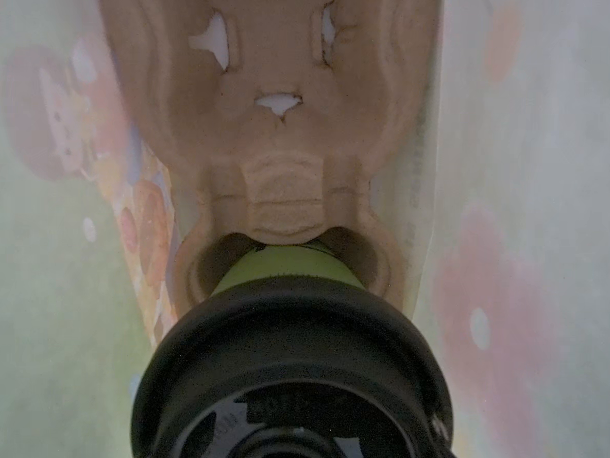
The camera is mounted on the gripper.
Camera distance of the spot at <156, 396>, in cm? Use a full sentence.
Answer: The range from the camera to the spot at <156, 396> is 8.6 centimeters.
What distance is the spot at <224, 14> from the camera at, in cm? Use a full sentence.
Answer: The spot at <224, 14> has a depth from the camera of 15.3 centimeters.
Depth to the spot at <351, 436>, please. In cm, please. Use a full sentence.
Answer: In this image, the depth of the spot at <351, 436> is roughly 8.0 centimeters.
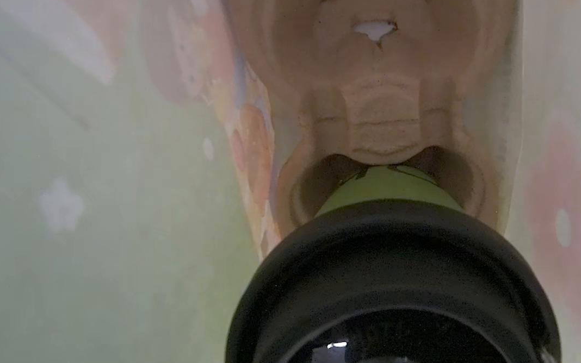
Camera distance of the spot at <548, 343>, in cm? Use a full sentence.
Answer: The range from the camera to the spot at <548, 343> is 8.2 centimeters.
What distance is the spot at <331, 312> from the camera at, in cm? Use a full sentence.
Answer: The spot at <331, 312> has a depth from the camera of 7.9 centimeters.
Depth to the spot at <234, 360>, please. In cm, please. Use a full sentence.
Answer: In this image, the depth of the spot at <234, 360> is roughly 10.1 centimeters.
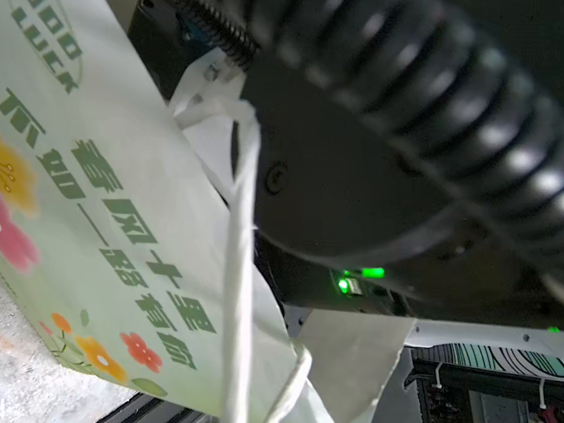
Camera distance of the spot at <64, 69>, in cm? Use a full sentence.
Answer: The range from the camera to the spot at <64, 69> is 10.3 centimeters.
What distance is the spot at <77, 337> from the camera at, in cm? Use a full sentence.
Answer: The spot at <77, 337> has a depth from the camera of 23.1 centimeters.
Depth to the spot at <108, 193>, please. In cm, please. Use a full sentence.
Answer: In this image, the depth of the spot at <108, 193> is roughly 12.9 centimeters.
